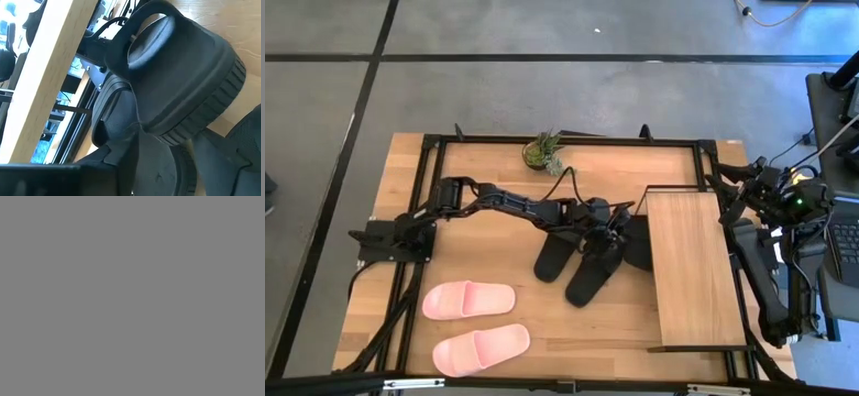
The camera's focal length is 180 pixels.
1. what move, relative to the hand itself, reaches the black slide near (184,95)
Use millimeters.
7 millimetres right, 27 millimetres up and 13 millimetres back to get there.
